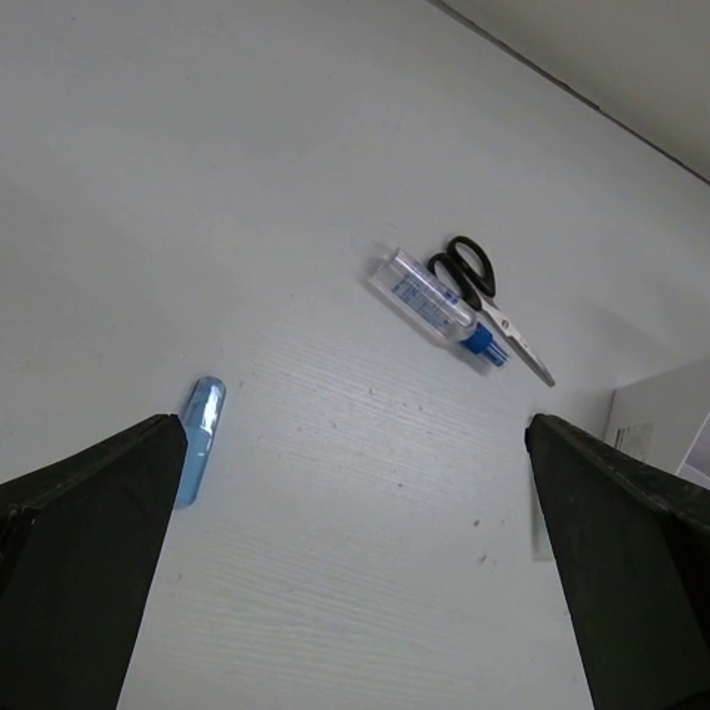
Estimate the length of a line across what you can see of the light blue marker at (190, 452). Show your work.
True size ≈ 8.6 cm
Edge pixels: (177, 508), (210, 376)
Size in pixels = sqrt((210 - 177)^2 + (508 - 376)^2) = 136 px
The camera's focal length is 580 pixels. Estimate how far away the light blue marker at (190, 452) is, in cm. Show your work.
Distance = focal length * true size / size in pixels = 580 * 8.6 / 136 = 36.7 cm
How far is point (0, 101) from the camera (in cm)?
38.3
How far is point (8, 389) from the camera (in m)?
0.340
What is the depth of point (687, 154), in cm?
70.6
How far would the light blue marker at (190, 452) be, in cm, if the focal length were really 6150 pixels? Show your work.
Distance = focal length * true size / size in pixels = 6150 * 8.6 / 136 = 388.9 cm
